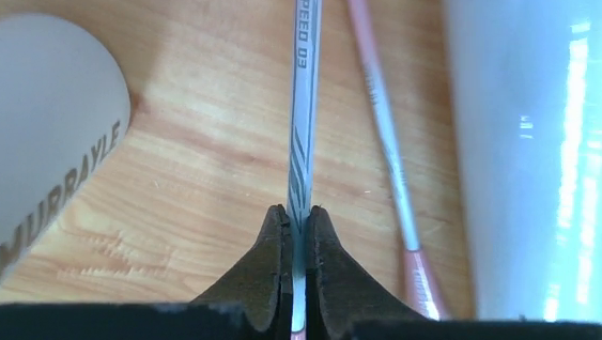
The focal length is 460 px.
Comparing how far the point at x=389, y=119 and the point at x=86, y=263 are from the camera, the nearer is the point at x=389, y=119.
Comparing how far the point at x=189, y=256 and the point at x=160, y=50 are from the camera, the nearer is the point at x=160, y=50.
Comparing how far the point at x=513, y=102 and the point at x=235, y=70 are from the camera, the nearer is the point at x=513, y=102.
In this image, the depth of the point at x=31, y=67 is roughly 14.8 cm.
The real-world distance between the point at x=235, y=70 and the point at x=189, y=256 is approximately 10.6 cm.
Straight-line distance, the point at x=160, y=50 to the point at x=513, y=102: 14.4 cm.
